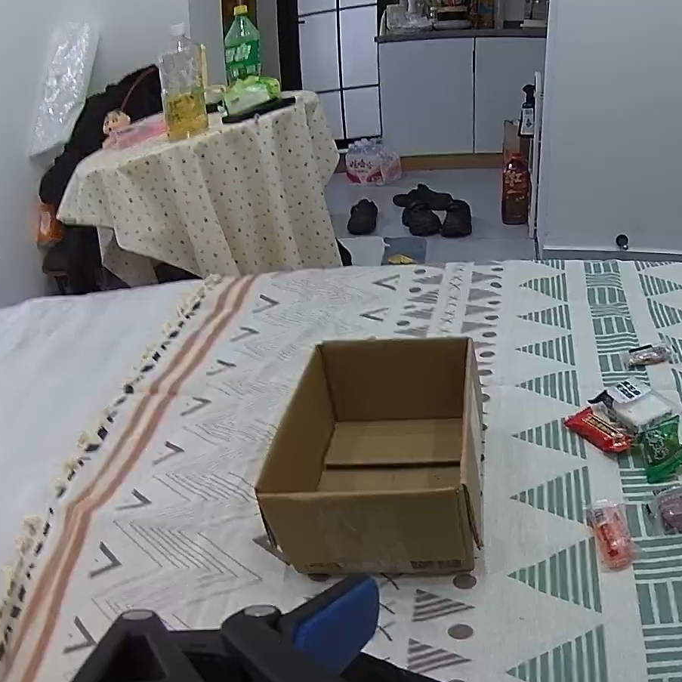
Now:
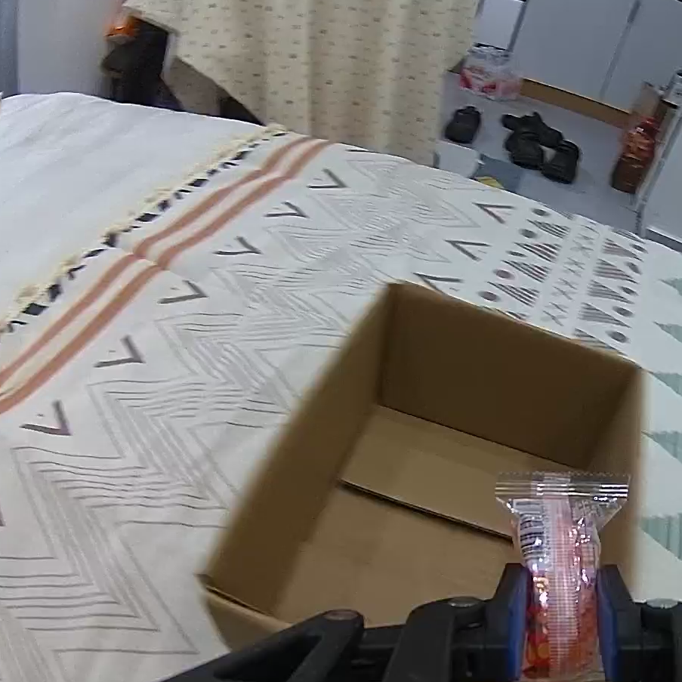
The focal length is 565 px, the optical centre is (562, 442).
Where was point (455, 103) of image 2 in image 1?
[350, 201]
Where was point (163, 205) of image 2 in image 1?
[156, 356]
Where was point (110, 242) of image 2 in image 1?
[129, 391]
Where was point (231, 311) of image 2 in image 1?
[231, 404]
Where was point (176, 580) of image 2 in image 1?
[241, 545]
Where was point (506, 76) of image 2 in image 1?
[385, 160]
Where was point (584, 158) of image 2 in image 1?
[474, 208]
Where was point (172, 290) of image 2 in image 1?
[186, 406]
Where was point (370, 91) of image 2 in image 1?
[272, 226]
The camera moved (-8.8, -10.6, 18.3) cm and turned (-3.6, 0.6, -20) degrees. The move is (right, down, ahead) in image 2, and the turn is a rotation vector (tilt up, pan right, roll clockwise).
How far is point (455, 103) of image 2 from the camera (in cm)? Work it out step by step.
Match in image 1: (350, 201)
Lens distortion: too large to triangulate
Depth ≈ 193.0 cm
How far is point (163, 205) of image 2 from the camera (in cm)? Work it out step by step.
Match in image 1: (156, 356)
Lens distortion: too large to triangulate
Depth ≈ 42.5 cm
